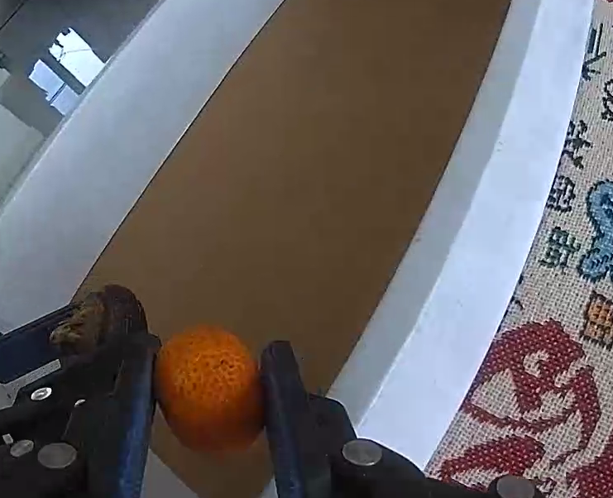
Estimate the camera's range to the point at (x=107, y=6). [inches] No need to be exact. about 100 inches
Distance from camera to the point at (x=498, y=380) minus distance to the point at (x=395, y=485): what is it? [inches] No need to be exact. about 6 inches
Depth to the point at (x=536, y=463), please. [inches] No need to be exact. about 8 inches
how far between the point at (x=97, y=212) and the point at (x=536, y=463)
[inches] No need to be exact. about 14 inches
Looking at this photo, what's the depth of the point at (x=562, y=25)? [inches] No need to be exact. about 9 inches
